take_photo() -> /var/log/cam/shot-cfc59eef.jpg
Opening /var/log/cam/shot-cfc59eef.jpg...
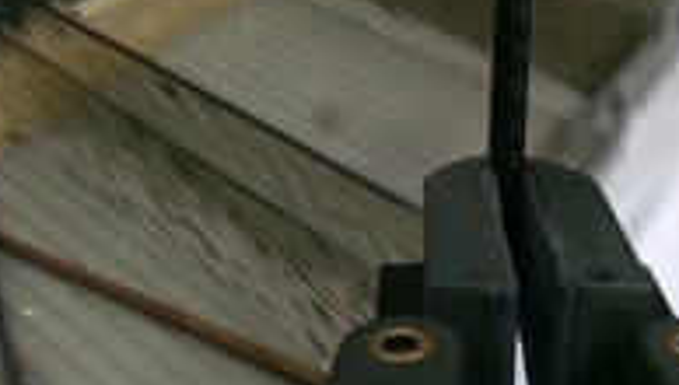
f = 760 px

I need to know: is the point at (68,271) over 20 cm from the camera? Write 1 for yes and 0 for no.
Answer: 1
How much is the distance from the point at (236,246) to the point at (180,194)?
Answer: 2.9 cm
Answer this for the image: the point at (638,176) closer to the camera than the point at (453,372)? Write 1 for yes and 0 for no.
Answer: 0
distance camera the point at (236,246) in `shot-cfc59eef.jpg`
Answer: 28.5 cm
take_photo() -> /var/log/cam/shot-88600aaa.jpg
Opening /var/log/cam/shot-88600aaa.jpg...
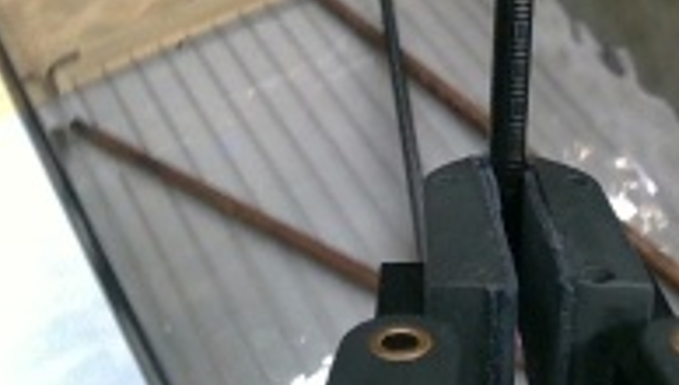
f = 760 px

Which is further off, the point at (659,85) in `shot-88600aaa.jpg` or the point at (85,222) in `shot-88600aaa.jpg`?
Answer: The point at (659,85) in `shot-88600aaa.jpg`
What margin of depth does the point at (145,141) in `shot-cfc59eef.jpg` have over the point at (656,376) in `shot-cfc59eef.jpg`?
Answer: 21.9 cm
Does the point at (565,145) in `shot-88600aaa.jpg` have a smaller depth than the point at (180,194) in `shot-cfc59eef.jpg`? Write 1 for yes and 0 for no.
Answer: 1
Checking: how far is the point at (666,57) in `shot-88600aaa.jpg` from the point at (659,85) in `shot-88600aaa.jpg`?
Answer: 1.1 cm
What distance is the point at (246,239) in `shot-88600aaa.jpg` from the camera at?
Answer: 23.2 cm
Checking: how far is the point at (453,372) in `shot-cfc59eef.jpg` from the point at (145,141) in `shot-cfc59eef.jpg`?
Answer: 23.3 cm
